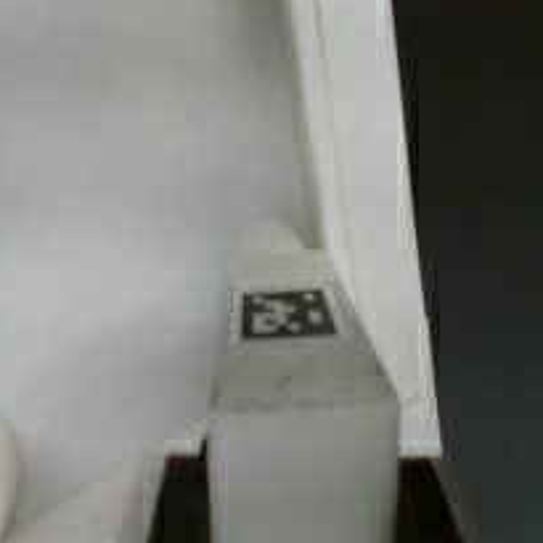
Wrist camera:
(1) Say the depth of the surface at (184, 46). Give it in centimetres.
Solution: The camera is 13.7 cm from the surface at (184, 46).
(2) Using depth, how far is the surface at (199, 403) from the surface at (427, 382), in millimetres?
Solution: They're about 82 mm apart.
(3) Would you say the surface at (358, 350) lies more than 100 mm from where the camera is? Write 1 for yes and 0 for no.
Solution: 0
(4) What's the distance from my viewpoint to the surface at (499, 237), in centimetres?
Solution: I'd say 16.4 cm.
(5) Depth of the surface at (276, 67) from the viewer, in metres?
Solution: It's 0.141 m away.
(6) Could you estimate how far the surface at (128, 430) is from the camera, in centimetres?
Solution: That's 15.8 cm.
